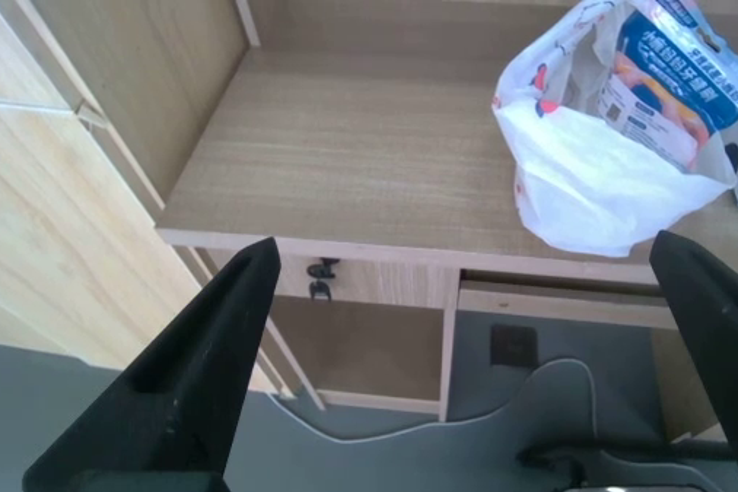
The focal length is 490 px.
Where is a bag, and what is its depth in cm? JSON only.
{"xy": [604, 194], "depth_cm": 42.0}
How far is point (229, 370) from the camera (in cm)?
9.8
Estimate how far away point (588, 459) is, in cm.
104.0
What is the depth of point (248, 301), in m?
0.107
